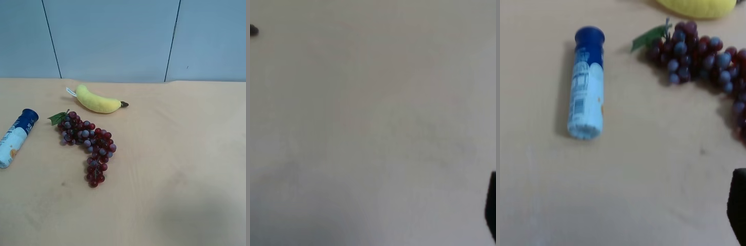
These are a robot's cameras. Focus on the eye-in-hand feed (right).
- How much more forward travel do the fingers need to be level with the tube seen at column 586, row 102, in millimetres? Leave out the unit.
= 303
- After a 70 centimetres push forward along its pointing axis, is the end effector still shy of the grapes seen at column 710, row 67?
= no
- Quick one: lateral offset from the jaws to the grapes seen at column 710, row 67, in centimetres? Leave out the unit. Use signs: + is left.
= -17.4
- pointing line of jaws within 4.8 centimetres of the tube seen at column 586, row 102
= no
